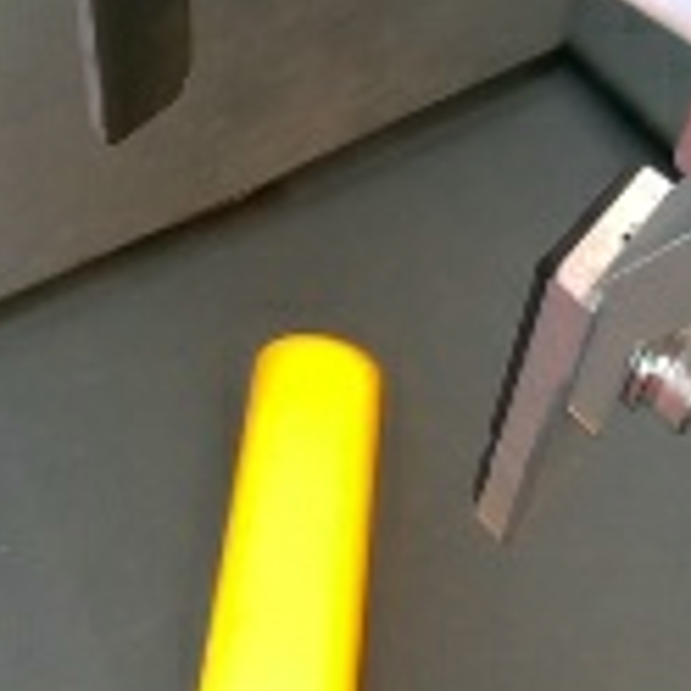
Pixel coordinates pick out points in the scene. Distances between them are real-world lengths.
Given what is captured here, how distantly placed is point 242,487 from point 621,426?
0.111 m

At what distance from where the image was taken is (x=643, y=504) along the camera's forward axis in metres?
0.241

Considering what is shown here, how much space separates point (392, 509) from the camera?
23.5 cm

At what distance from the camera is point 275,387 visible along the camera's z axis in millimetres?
227

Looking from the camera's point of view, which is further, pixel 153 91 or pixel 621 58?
pixel 621 58

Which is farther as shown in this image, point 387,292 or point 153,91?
point 387,292

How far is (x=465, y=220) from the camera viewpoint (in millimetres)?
299

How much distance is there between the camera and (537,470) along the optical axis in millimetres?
128

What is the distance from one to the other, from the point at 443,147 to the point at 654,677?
159 mm

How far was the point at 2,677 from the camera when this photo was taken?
7.96 inches

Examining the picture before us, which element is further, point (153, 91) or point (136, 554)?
point (136, 554)

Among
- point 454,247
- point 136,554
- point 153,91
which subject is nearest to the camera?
point 153,91

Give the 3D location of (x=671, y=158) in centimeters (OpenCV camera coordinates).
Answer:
(11.0, -4.7, 31.5)

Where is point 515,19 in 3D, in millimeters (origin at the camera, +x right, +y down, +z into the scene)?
(60, -87, 331)

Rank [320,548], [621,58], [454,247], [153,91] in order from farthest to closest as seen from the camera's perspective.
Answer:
[621,58] > [454,247] > [320,548] > [153,91]

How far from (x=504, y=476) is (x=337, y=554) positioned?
3.01 inches

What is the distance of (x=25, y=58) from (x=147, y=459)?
10.1 cm

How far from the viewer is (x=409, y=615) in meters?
0.219

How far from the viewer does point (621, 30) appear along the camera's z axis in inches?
13.01

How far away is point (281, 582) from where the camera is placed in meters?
0.193

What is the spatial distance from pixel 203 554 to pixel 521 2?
0.649ft

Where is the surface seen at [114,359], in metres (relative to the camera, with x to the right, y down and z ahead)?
(-0.070, 0.003, 0.259)

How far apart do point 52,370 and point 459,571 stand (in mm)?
127
